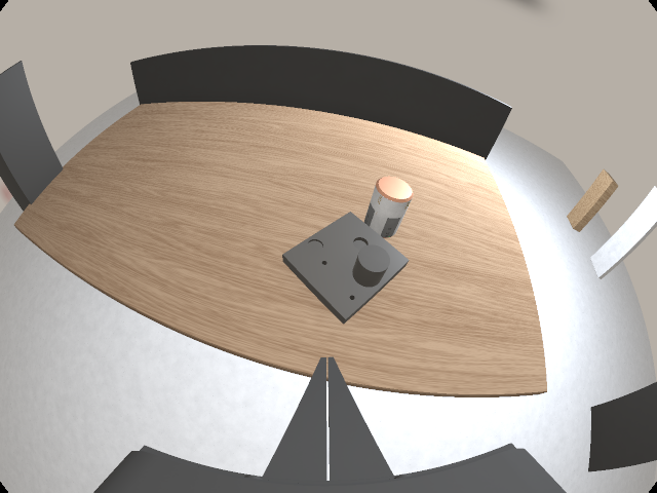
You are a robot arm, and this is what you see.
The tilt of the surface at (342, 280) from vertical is 90 deg.
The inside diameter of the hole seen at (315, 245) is 3.0 cm.
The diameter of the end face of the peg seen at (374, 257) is 5.3 cm.
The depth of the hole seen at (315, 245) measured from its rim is 0.5 cm.
